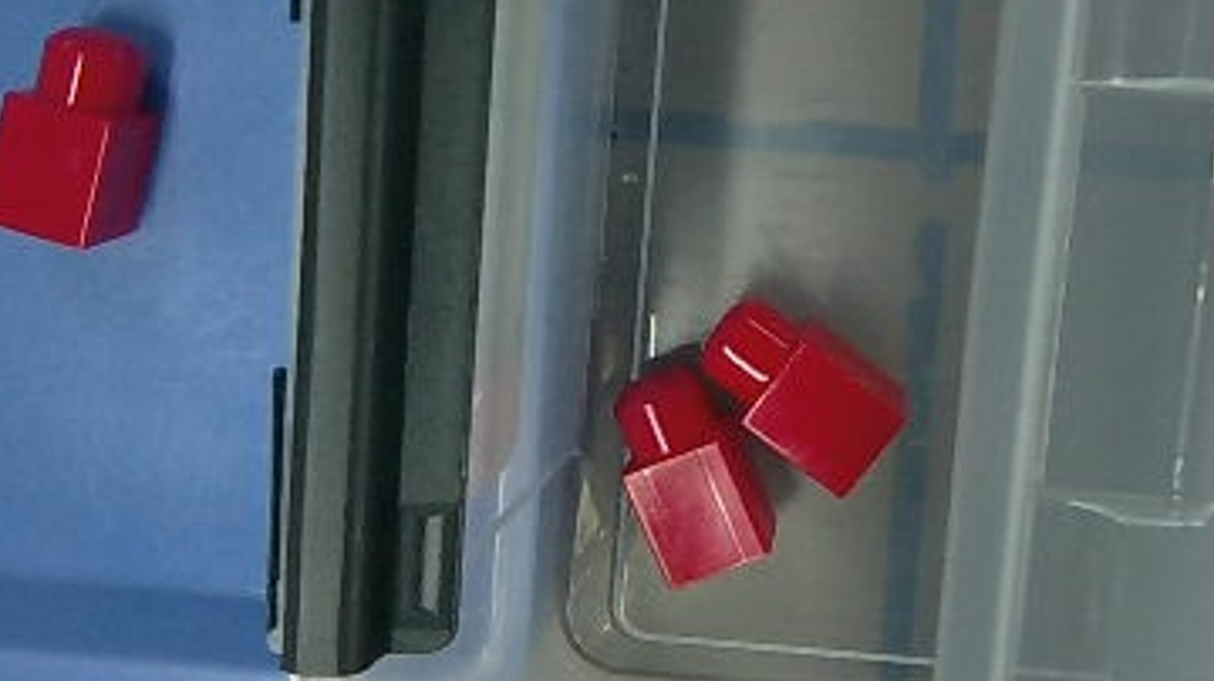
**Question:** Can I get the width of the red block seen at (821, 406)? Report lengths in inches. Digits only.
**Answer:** 1.4

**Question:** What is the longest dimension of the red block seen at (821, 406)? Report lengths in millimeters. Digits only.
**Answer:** 58

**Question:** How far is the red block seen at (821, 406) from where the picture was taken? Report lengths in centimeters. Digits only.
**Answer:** 43.3

